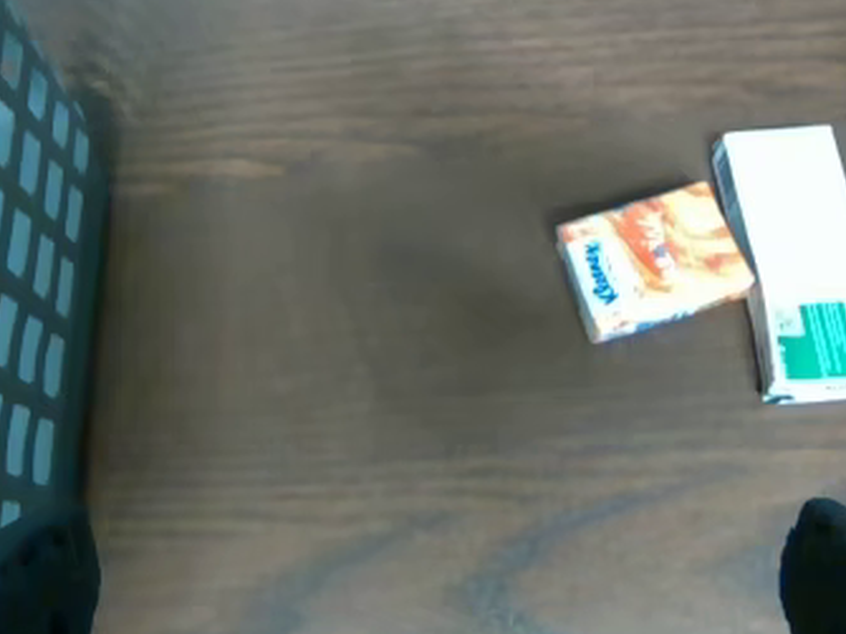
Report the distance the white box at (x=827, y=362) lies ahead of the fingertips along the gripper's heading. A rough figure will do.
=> Close to 22 centimetres.
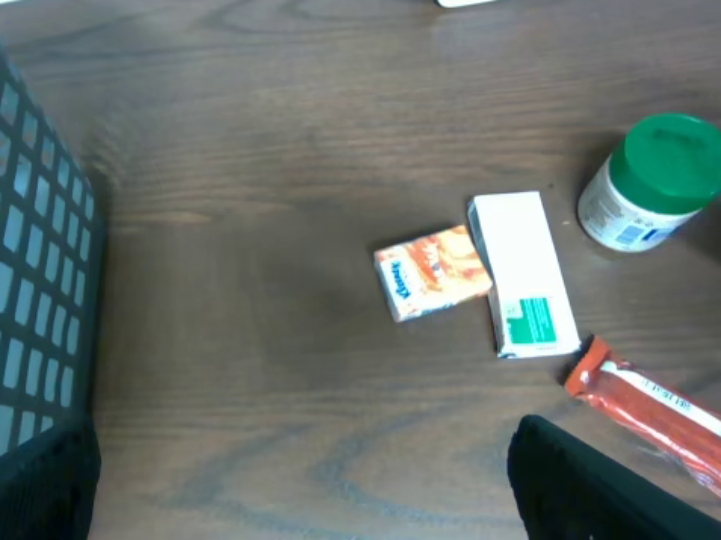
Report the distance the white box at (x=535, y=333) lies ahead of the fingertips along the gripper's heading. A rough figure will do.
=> Close to 22 centimetres.
